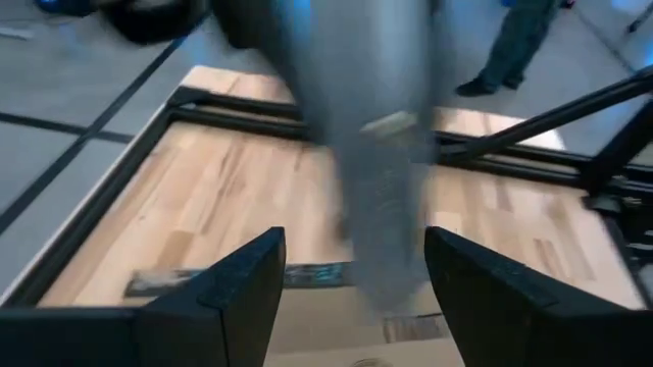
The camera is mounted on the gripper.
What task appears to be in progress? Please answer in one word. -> Manipulation
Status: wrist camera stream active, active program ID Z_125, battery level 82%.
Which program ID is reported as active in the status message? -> The active program ID is reported as Z_125.
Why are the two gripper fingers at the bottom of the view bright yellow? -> The two gripper fingers are not yellow; they are black.
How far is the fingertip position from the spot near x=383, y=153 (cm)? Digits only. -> 3.7
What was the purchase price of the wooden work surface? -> The purchase price of the wooden surface cannot be determined from the photo.
